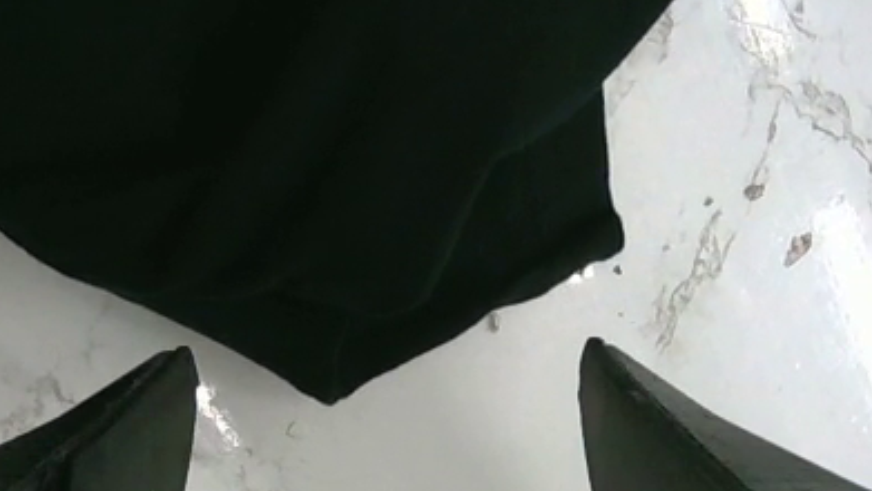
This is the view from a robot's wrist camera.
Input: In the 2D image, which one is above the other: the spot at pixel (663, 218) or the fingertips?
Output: The spot at pixel (663, 218)
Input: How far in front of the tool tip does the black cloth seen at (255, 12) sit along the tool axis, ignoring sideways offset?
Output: 6.4 centimeters
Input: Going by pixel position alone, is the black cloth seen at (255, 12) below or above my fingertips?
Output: Above
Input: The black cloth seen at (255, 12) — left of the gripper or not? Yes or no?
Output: Yes
